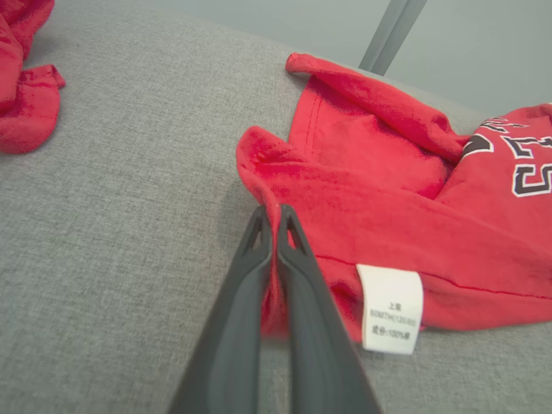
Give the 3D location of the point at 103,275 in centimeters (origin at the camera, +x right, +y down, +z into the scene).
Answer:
(-6.8, 2.7, 10.7)

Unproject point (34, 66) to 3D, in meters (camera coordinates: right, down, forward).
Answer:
(-0.156, -0.091, 0.166)

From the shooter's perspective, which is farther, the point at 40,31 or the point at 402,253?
the point at 40,31

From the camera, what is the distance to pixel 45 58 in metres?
0.17

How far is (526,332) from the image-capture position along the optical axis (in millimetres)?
148

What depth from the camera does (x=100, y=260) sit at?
0.360ft

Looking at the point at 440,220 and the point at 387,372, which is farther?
the point at 440,220

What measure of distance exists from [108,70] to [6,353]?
0.576 feet

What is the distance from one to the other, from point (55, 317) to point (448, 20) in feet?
2.48

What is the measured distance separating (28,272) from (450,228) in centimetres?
18.2

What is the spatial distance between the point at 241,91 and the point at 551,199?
23.5cm

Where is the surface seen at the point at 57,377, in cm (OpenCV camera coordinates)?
(-7.1, 5.6, 8.7)

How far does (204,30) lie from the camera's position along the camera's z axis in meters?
0.28

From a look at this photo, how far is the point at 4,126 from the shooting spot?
115 mm

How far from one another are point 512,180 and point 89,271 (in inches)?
9.82

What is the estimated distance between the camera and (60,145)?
0.444 feet

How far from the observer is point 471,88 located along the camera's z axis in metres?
0.65

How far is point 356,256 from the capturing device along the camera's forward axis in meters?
0.12

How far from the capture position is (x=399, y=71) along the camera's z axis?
641mm

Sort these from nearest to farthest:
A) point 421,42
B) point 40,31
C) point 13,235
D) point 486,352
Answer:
point 13,235 < point 486,352 < point 40,31 < point 421,42

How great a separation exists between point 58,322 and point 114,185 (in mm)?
63

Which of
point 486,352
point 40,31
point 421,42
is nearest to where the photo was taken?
point 486,352

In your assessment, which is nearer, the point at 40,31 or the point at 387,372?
the point at 387,372
